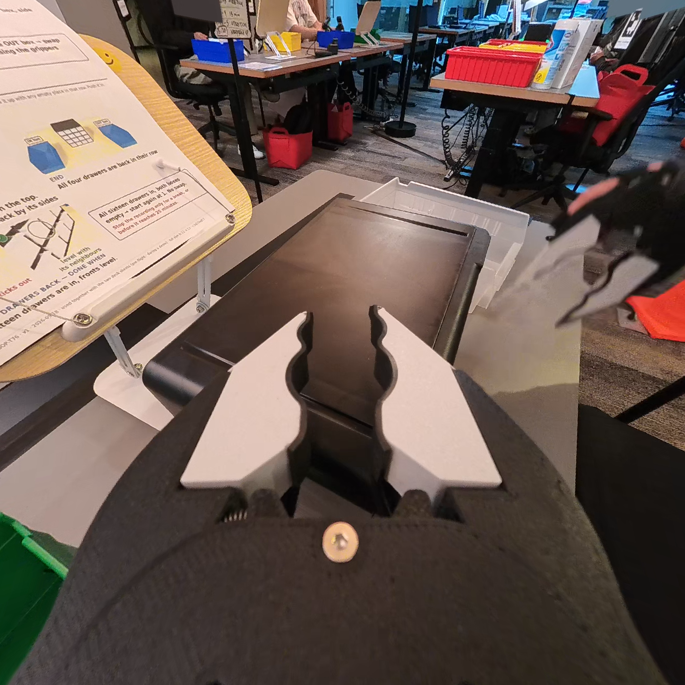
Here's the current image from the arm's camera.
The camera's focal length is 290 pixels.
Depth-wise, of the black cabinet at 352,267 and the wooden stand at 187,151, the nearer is the black cabinet.
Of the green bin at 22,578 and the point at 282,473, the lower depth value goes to the point at 282,473.
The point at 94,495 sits 31.1 cm from the camera.
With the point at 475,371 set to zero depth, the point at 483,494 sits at -36.7 cm.
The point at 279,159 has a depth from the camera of 261.2 cm.
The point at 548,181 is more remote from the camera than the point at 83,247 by 207.0 cm.
